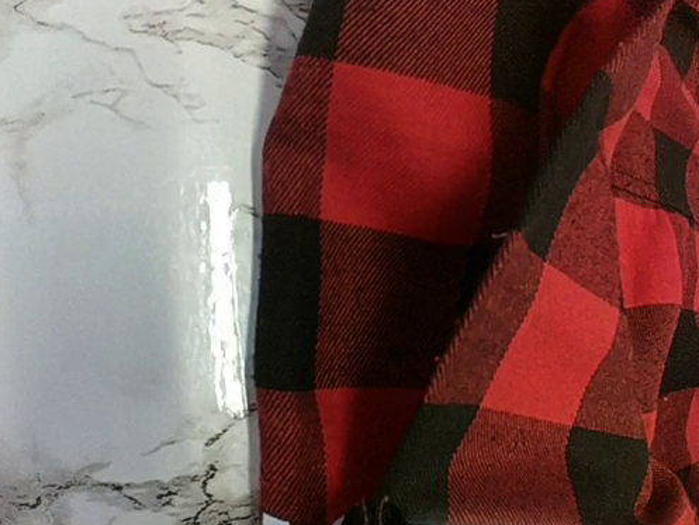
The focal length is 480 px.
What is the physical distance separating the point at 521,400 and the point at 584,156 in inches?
2.50

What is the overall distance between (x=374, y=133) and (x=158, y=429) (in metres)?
0.086

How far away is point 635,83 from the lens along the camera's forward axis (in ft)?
0.386

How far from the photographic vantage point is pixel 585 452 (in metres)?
0.113

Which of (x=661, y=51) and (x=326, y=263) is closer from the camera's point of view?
(x=326, y=263)

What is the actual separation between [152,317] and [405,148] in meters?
0.071

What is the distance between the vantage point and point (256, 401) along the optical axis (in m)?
0.106

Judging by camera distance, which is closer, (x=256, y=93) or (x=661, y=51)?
(x=256, y=93)

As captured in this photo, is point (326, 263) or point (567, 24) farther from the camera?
point (567, 24)

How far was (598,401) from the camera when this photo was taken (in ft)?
0.377

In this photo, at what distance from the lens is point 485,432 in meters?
0.102

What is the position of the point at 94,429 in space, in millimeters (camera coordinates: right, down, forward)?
(-58, 37, 93)

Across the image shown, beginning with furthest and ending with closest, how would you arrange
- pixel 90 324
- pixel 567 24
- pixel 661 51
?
1. pixel 661 51
2. pixel 567 24
3. pixel 90 324

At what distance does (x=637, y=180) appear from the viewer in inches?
6.03

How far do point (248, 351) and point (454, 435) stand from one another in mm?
51

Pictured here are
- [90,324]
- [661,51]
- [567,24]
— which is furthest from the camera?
[661,51]

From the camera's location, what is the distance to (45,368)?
0.295 ft

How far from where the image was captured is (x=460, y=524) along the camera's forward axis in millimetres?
98

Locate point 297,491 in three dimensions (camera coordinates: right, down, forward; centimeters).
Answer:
(-1.3, 5.4, 10.2)

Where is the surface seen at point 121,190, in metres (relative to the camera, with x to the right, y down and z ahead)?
(-0.053, -0.017, 0.100)

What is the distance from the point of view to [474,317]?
0.324 ft

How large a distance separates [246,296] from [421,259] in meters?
0.043
